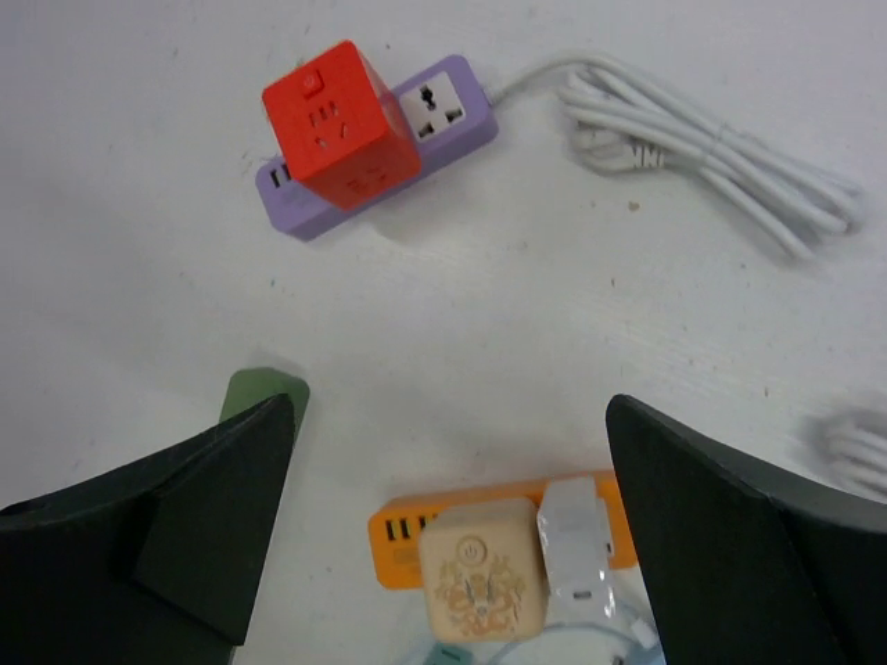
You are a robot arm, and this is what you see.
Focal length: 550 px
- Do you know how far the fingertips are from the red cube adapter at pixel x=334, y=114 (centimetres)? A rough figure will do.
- I'd put it at 20 cm.
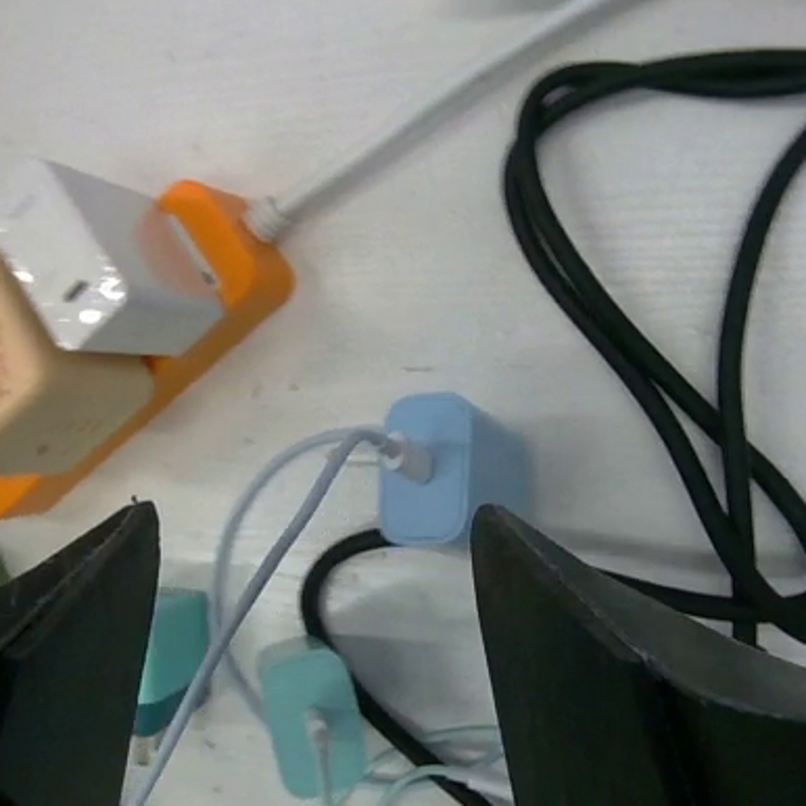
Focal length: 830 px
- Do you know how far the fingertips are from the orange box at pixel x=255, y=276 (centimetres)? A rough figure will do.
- I'd put it at 14 cm.
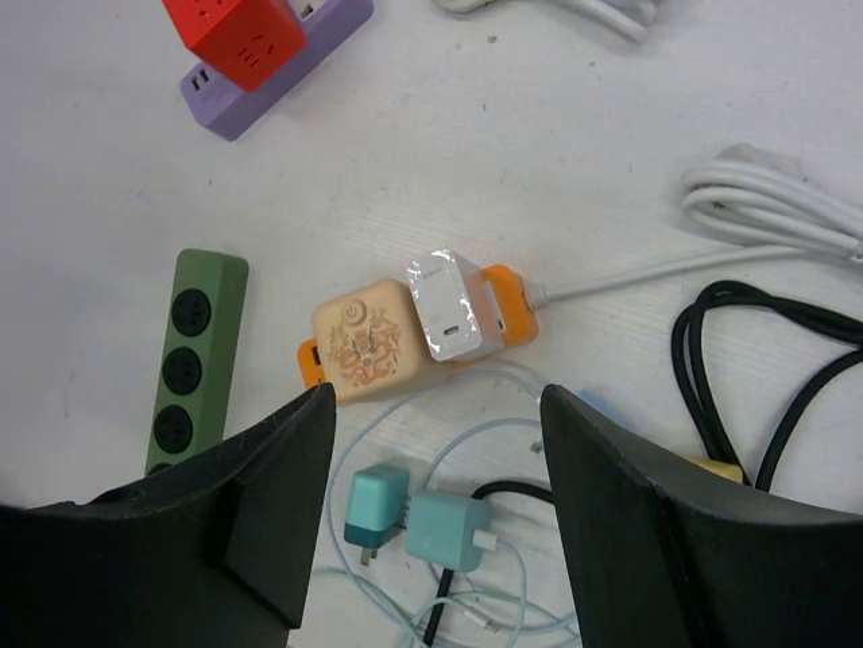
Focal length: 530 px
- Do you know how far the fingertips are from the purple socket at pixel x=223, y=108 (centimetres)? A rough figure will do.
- I'd put it at 35 cm.
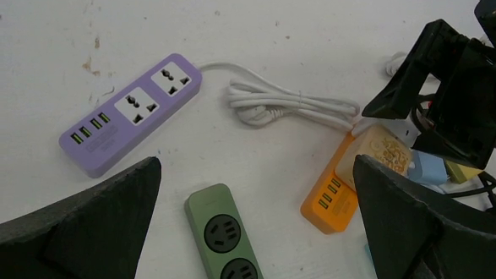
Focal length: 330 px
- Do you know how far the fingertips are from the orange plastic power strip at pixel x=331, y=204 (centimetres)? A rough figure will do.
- I'd put it at 25 cm.
